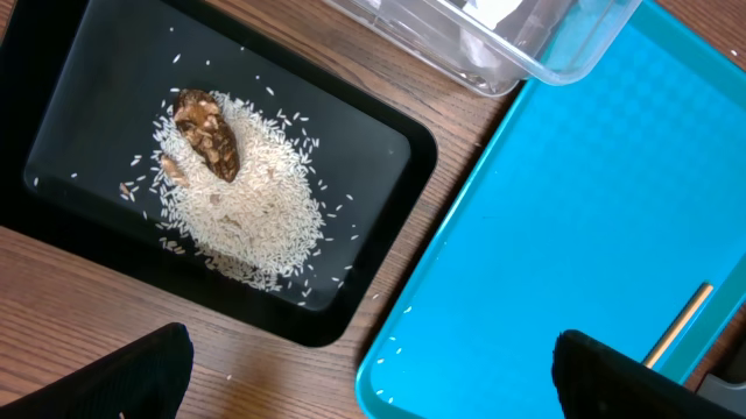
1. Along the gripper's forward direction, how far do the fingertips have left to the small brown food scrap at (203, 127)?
~18.5 centimetres
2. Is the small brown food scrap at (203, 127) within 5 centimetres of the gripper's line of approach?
no
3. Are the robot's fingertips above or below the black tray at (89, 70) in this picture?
below
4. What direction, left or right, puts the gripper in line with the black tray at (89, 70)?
left
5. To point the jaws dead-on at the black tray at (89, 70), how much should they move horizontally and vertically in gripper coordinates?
19.7 centimetres left and 4.5 centimetres up
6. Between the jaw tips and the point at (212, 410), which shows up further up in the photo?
the jaw tips
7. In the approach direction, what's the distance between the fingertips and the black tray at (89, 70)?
~20.4 centimetres
